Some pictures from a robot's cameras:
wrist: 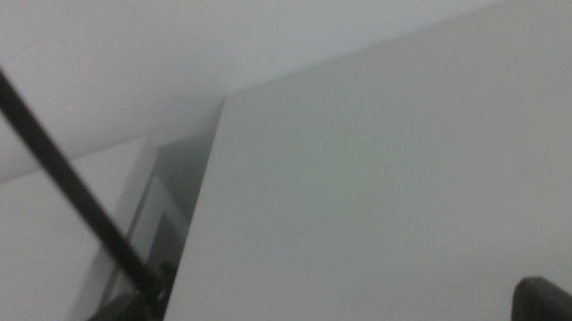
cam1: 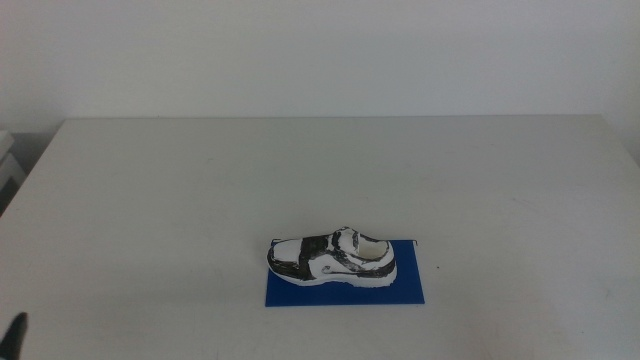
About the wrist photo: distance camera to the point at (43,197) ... 66 centimetres
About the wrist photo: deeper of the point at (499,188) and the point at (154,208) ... the point at (154,208)
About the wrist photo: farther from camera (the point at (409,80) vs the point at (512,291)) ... the point at (409,80)
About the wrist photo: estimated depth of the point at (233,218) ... 50 centimetres
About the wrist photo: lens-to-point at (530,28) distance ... 55 centimetres
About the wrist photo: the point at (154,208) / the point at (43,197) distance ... 12 centimetres
